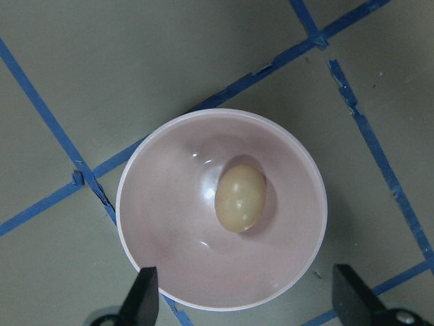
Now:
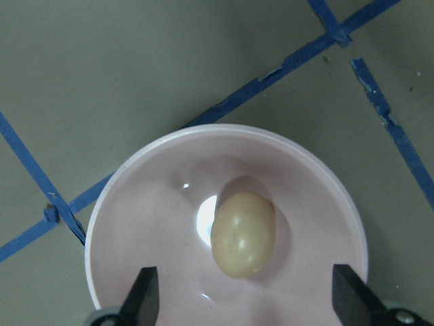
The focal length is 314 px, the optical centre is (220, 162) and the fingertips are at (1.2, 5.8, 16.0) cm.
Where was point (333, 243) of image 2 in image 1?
[306, 206]
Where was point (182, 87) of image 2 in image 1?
[189, 78]
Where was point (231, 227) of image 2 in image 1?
[231, 192]
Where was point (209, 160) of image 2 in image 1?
[214, 138]
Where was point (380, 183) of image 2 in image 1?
[347, 160]
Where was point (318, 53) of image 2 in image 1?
[301, 54]
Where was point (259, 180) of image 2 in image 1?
[254, 155]
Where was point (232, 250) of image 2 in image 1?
[231, 210]
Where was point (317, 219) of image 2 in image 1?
[295, 189]
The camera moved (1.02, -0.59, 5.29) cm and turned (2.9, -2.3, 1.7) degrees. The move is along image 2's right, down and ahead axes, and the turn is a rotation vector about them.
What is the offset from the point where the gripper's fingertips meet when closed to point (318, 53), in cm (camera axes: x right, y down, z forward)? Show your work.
Match in image 1: (301, 54)
Lens distortion: small
With the camera's turn undone = (301, 54) rotated by (-2.9, 2.3, -1.7) degrees = (310, 68)
Shift in y = 68 − 53 = 15 px
Pixels from centre = 68 − 162 = -94 px
Depth = (focal length × move down − pixels from centre × move ahead) / shift = (314 × (-0.59) − (-94) × 5.29) / 15 = (-185.26 − (-497.26)) / 15 = 312 / 15 = 20.8 cm
Right of the camera = (x − centre x) × depth / focal length = (318 − 220) × 20.8 / 314 = 6.5 cm
Down from the camera = (y − centre y) × depth / focal length = (53 − 162) × 20.8 / 314 = -7.2 cm
From the fingertips = (right, down, depth) − fingertips = (6.5, -7.2, 20.8) − (1.2, 5.8, 16.0) = (5.3, -13.0, 4.8) cm
Between the fingers? no
